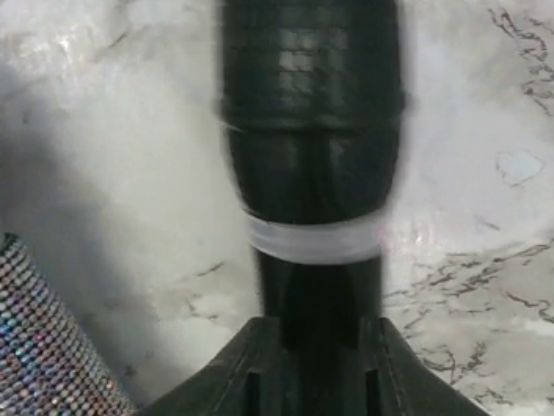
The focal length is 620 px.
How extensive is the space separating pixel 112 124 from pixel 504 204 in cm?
11.7

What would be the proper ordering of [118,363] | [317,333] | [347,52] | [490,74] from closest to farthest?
[347,52] < [317,333] < [490,74] < [118,363]

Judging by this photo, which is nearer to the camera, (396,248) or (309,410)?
(309,410)

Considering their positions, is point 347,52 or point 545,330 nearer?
point 347,52

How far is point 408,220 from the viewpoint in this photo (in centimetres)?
18.5

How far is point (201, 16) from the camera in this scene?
16.6cm

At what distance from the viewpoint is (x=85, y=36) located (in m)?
0.166

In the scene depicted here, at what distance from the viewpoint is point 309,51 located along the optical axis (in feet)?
0.425

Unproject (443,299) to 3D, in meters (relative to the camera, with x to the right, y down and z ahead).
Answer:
(0.054, 0.029, 0.193)

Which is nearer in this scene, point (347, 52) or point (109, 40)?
point (347, 52)

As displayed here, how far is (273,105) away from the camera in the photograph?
0.132 metres

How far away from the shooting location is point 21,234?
18.1 cm

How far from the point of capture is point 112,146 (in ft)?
0.573

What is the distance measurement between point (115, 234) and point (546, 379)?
15.1 centimetres

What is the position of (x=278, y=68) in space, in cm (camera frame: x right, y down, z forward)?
(0.1, -2.9, 13.1)

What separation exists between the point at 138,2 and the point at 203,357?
104 millimetres

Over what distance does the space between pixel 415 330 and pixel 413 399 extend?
0.112 meters

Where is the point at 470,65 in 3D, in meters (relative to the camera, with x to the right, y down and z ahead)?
(0.055, -0.040, 0.172)

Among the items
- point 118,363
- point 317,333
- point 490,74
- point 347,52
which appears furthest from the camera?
point 118,363

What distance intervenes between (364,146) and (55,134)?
0.283ft

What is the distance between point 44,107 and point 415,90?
0.100 m

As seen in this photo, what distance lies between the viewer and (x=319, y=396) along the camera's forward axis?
0.155 meters

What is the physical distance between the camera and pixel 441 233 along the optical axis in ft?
0.611
